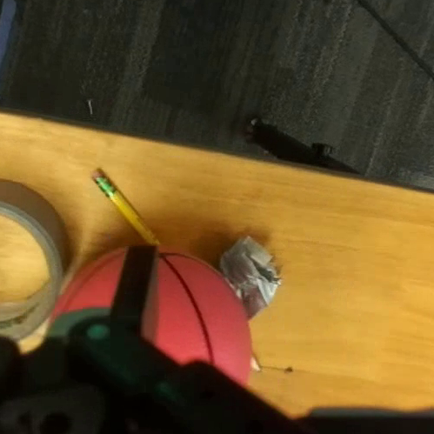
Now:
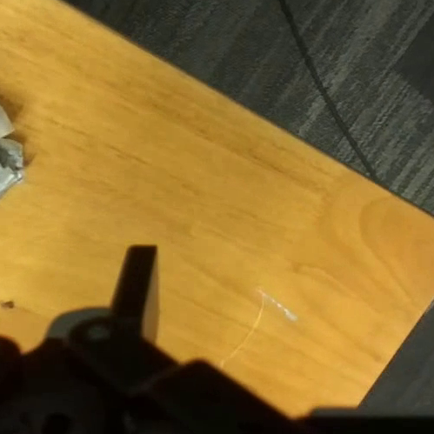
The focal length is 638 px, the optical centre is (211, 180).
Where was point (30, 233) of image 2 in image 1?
[292, 318]
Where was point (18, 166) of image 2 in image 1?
[277, 277]
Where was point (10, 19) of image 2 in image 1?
[246, 186]
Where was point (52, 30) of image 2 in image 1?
[273, 183]
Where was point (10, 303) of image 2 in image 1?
[289, 369]
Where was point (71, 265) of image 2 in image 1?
[324, 333]
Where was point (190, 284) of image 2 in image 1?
[412, 325]
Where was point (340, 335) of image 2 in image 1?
out of view
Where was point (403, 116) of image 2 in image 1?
out of view
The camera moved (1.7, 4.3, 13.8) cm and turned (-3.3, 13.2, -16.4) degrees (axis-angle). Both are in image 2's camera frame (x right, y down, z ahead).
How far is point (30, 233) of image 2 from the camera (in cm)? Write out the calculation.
Match in image 1: (292, 318)
Lens distortion: small
Without the rotation = (292, 318) rotated by (3.3, -13.2, 16.4) degrees = (109, 277)
Disparity in x = 109 - 30 = 79 px
Pixels from centre = 109 - 211 = -102 px
Depth = (focal length · move right - pixels from centre · move ahead) / disparity = (638 · 1.7 - (-102) · 13.8) / 79 = (1084.6 - (-1407.6)) / 79 = 2492.2 / 79 = 31.5 cm
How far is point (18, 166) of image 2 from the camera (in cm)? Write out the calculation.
Match in image 1: (277, 277)
Lens distortion: small
Without the rotation = (277, 277) rotated by (3.3, -13.2, 16.4) degrees = (106, 234)
Disparity in x = 106 - 18 = 88 px
Pixels from centre = 106 - 211 = -105 px
Depth = (focal length · move right - pixels from centre · move ahead) / disparity = (638 · 1.7 - (-105) · 13.8) / 88 = (1084.6 - (-1449)) / 88 = 2533.6 / 88 = 28.8 cm
